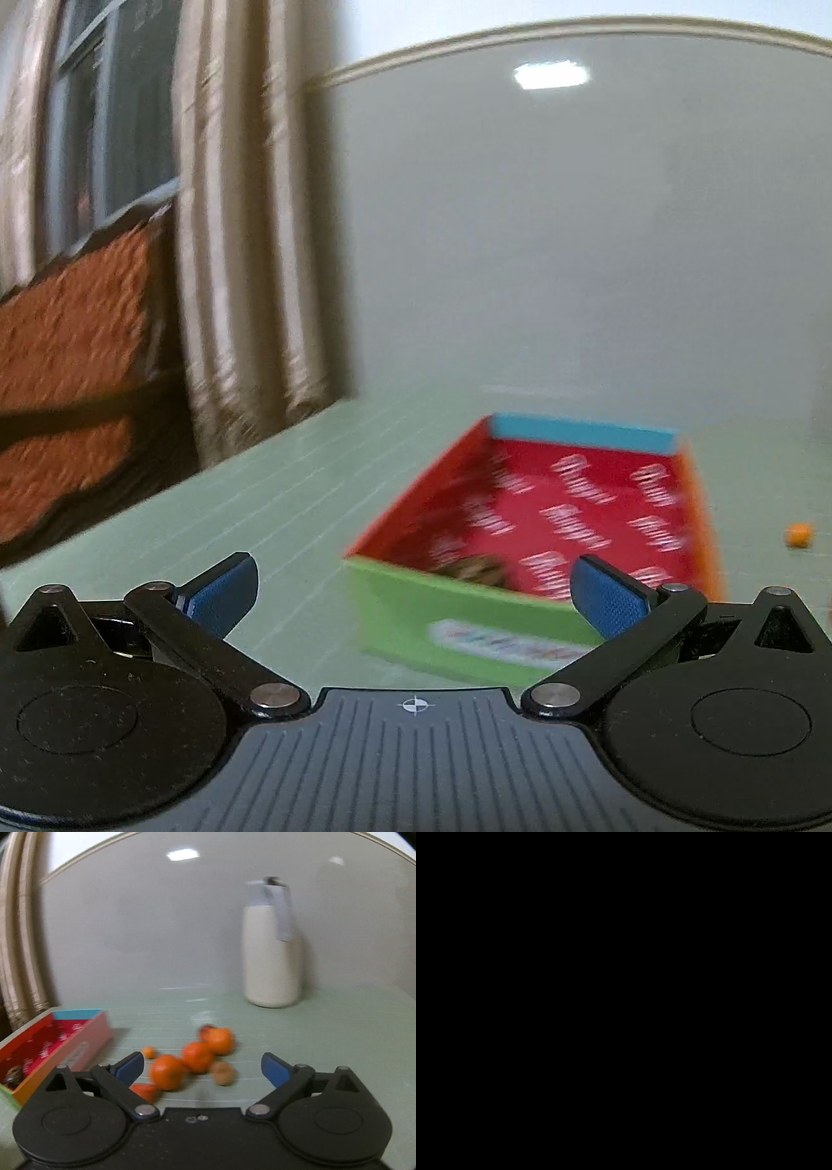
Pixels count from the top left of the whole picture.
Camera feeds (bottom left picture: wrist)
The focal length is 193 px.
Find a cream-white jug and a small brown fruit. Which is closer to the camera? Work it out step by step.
Cream-white jug: at (271, 956), depth ~ 34.7 cm
Small brown fruit: at (223, 1072), depth ~ 20.6 cm
Compare the depths: 20.6 < 34.7
Answer: small brown fruit
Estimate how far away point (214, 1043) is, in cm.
25.6
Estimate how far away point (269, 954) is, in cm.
34.6
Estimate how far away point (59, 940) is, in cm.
54.6
